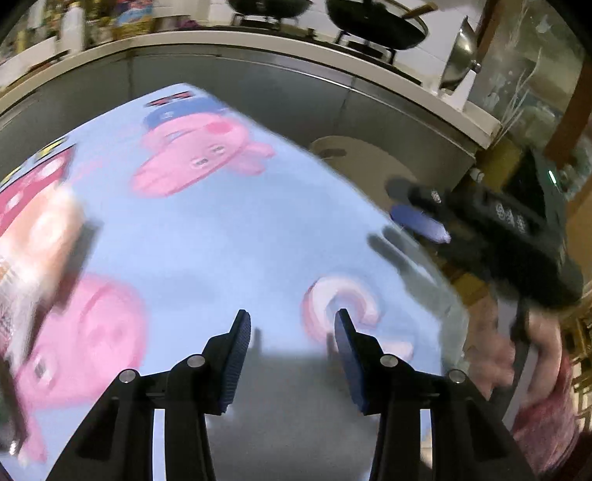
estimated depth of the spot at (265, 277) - 18.4cm
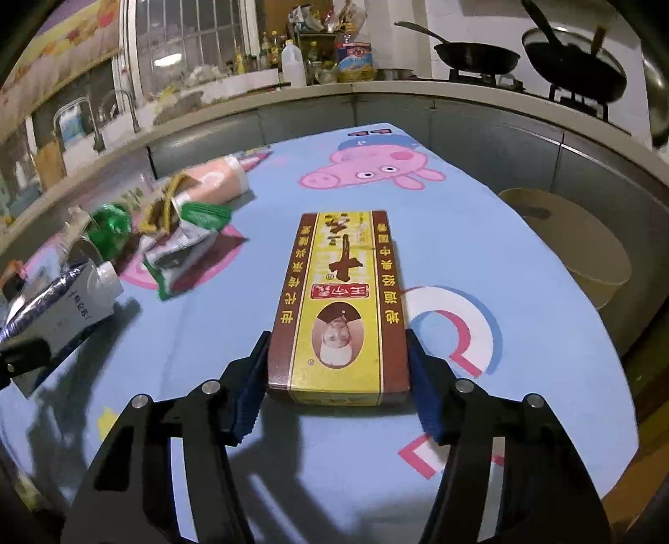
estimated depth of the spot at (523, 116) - 36.3cm
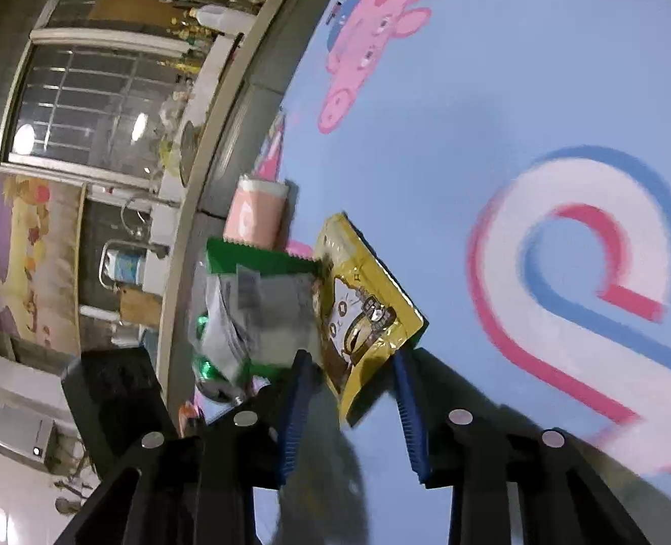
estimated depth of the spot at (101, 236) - 128.4cm
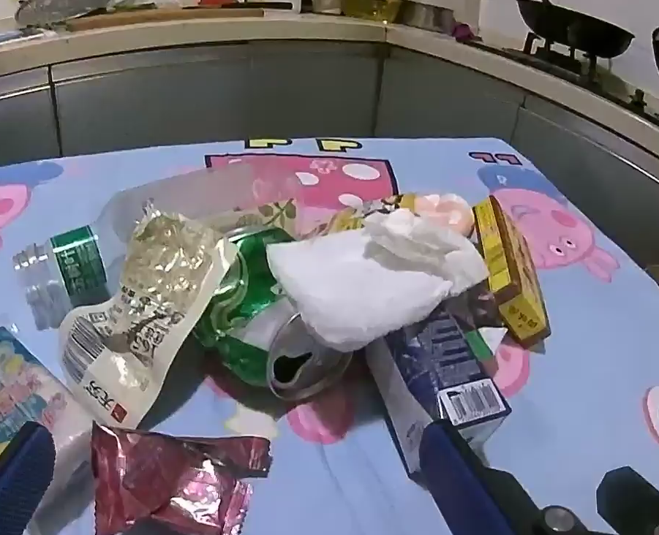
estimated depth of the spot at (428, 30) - 119.0cm
